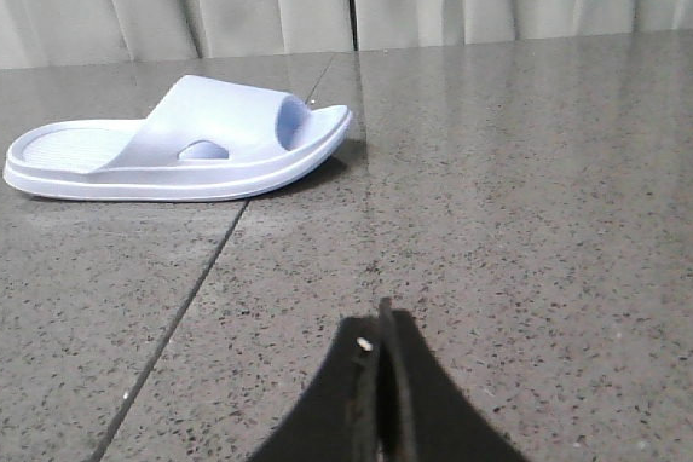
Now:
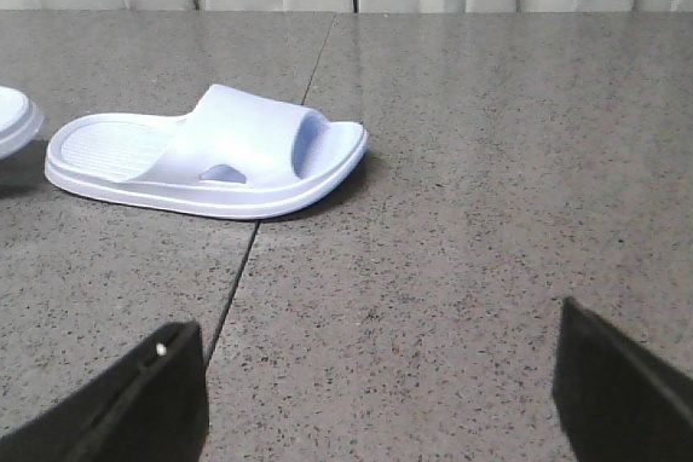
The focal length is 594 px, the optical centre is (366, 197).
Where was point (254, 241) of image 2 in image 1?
[241, 216]
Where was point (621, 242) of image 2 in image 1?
[650, 195]
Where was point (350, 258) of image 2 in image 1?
[346, 224]
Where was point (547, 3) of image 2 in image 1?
[546, 31]
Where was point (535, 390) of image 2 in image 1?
[566, 324]
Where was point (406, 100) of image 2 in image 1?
[407, 105]
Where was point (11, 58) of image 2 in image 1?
[11, 100]
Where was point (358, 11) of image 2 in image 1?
[358, 49]
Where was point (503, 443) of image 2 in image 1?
[532, 375]
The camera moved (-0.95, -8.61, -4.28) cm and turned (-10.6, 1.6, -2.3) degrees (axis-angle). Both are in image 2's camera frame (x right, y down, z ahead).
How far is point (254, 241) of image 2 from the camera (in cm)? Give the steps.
In image 1: (241, 216)
Lens distortion: small
Corrected for the turn = (241, 216) rotated by (10.6, -1.6, 2.3) degrees = (223, 100)
Shift in y = 100 - 241 = -141 px
Pixels from centre = 100 - 197 = -97 px
Depth = (focal length * move down - pixels from centre * move ahead) / shift = (594 * (-8.61) - (-97) * (-4.28)) / (-141) = (-5114.34 - 415.16) / (-141) = -5529.5 / (-141) = 39.2 cm
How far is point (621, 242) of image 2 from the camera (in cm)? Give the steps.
In image 1: (650, 195)
Lens distortion: small
Corrected for the turn = (650, 195) rotated by (10.6, -1.6, 2.3) degrees = (636, 96)
Shift in y = 96 - 242 = -146 px
Pixels from centre = 96 - 197 = -101 px
Depth = (focal length * move down - pixels from centre * move ahead) / shift = (594 * (-8.61) - (-101) * (-4.28)) / (-146) = (-5114.34 - 432.28) / (-146) = -5546.62 / (-146) = 38.0 cm
